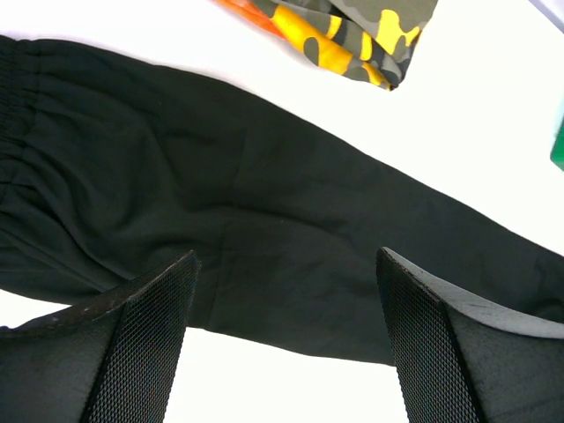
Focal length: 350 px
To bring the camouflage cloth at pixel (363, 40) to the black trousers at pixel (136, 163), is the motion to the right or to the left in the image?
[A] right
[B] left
B

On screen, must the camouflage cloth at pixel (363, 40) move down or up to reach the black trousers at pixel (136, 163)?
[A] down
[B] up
A

